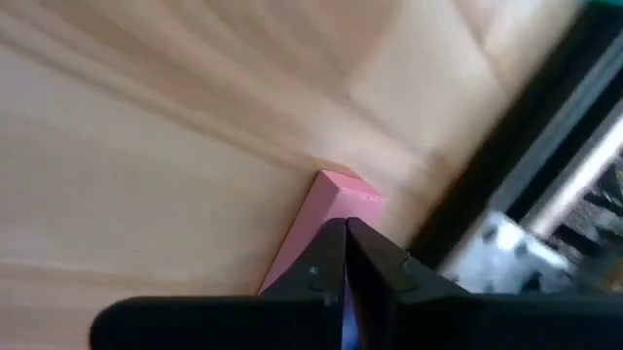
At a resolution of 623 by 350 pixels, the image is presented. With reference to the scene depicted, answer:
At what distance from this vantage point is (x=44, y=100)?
6.9 cm

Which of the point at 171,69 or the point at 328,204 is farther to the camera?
the point at 328,204

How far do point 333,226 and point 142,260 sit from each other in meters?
0.06

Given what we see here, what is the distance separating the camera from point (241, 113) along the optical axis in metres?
0.09

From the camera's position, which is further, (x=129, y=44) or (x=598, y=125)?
(x=598, y=125)

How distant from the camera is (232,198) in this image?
10.3 cm

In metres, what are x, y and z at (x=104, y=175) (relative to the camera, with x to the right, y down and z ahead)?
(-0.055, 0.000, 0.082)

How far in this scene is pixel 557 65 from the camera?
15.2 cm

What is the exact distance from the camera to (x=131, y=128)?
8.0 cm

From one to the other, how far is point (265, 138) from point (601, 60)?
0.524 feet

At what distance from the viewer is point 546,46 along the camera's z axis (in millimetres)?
142

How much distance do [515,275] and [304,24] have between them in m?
0.19

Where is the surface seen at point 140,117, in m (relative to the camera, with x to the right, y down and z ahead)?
(-0.045, -0.015, 0.079)

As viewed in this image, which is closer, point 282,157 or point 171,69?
point 171,69

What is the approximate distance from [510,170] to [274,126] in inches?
4.79

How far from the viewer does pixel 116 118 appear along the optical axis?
3.03 inches

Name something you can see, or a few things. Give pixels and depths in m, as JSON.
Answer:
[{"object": "pink block", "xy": [313, 211], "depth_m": 0.112}]

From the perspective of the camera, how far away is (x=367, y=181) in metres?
0.13
